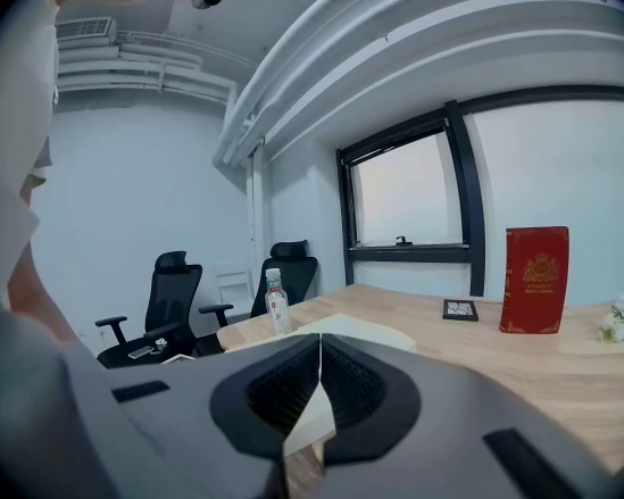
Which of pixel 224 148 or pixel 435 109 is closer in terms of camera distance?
pixel 435 109

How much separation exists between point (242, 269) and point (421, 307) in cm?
179.0

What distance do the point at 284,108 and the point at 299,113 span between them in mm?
175

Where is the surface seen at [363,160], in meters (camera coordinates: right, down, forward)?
(0.392, -0.687, 1.205)

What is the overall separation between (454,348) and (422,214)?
898mm

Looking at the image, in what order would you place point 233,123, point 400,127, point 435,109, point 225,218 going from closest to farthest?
point 435,109
point 400,127
point 233,123
point 225,218

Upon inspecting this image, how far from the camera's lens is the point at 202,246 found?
5.512 feet

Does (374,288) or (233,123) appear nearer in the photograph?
(374,288)

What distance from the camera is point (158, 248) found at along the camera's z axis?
1399mm

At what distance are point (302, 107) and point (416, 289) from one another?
1.544 m

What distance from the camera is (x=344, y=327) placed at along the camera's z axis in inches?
15.58

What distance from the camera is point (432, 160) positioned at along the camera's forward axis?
868mm

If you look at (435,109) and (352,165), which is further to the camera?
(352,165)

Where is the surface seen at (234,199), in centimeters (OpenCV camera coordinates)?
(-91.7, -58.8, 190.1)

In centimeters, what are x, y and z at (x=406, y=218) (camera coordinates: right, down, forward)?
(63.8, -20.8, 106.1)

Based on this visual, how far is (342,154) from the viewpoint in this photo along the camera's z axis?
52.39 inches

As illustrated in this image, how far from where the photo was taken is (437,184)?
874 mm

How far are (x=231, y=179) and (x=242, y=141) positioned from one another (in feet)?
1.922

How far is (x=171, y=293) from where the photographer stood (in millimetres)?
1069

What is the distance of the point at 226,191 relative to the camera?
184.3 cm

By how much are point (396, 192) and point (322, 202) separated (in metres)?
0.536

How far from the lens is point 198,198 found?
5.400 ft

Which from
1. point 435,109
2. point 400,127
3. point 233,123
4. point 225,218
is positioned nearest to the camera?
point 435,109
